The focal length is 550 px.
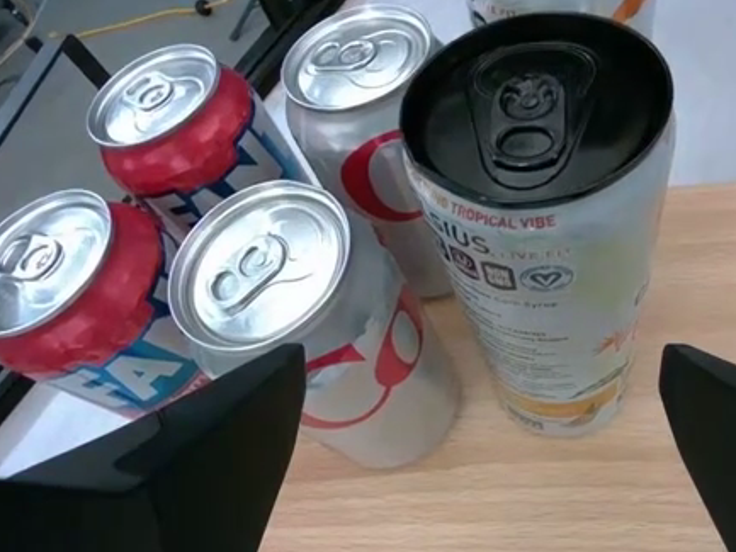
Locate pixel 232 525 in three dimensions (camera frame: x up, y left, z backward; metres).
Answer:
(-0.035, 0.019, -0.080)

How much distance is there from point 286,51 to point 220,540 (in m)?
0.467

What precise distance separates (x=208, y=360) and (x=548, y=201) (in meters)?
0.101

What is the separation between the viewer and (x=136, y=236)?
0.188 meters

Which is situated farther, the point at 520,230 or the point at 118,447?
the point at 520,230

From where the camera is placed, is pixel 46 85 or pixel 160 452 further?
pixel 46 85

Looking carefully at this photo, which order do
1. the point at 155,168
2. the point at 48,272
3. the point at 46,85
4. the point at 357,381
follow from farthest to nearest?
1. the point at 46,85
2. the point at 155,168
3. the point at 48,272
4. the point at 357,381

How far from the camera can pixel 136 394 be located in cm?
20.1

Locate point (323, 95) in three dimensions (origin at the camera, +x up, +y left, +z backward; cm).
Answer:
(6.0, 1.4, -18.7)

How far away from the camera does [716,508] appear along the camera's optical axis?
0.083 metres

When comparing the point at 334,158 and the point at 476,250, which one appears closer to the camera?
the point at 476,250

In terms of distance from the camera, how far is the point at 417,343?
0.586ft

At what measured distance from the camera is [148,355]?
0.191 metres

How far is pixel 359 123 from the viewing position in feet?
0.593

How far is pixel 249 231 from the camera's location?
6.36 inches

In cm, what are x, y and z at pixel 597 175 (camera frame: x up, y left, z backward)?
(1.8, -4.1, -9.4)

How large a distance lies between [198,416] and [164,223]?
0.166 meters

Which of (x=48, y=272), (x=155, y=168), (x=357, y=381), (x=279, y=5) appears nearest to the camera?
(x=357, y=381)

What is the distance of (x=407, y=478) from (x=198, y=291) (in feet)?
0.403

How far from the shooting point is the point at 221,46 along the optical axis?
2.157 metres

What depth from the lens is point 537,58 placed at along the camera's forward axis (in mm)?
113

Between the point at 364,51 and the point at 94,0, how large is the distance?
120.61 inches

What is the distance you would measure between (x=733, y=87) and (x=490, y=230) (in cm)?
32.9
